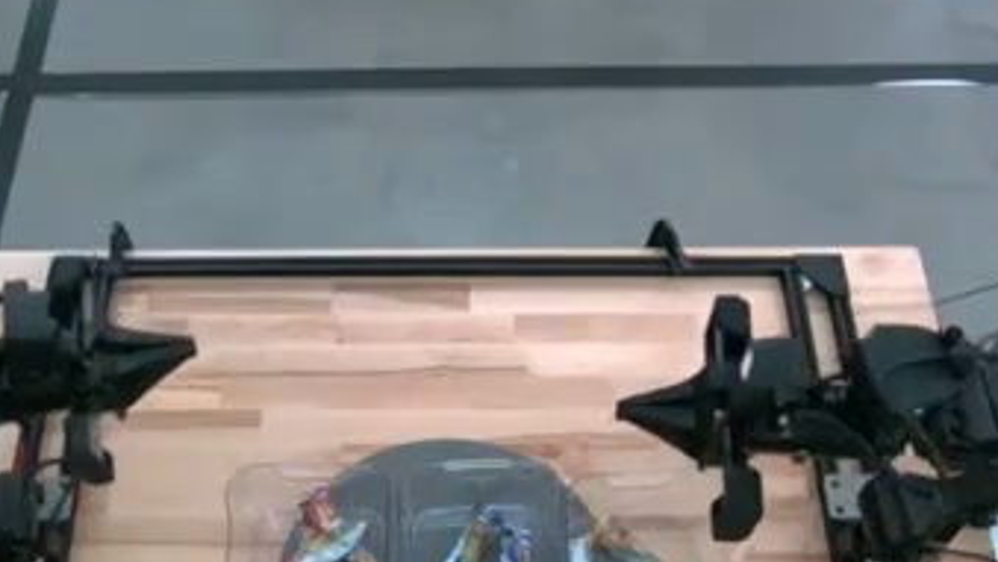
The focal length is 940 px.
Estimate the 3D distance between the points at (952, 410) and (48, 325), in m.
0.630
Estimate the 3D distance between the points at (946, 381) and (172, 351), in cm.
54.1
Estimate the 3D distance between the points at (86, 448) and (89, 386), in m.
0.058
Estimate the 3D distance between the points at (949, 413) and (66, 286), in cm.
65.3
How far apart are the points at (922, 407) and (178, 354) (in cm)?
52.4
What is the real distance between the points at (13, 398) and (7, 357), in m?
0.031
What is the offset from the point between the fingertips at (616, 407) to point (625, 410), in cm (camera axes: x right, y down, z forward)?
0.5, 0.2, -0.8
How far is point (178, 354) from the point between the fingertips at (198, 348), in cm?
1.8
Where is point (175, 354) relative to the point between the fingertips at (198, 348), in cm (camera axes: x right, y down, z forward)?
-1.5, 0.5, -1.3
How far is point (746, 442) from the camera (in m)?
0.688
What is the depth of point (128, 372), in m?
0.699
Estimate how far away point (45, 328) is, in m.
0.645
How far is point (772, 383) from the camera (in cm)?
63.1
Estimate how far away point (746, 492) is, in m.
0.645
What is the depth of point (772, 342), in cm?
64.5
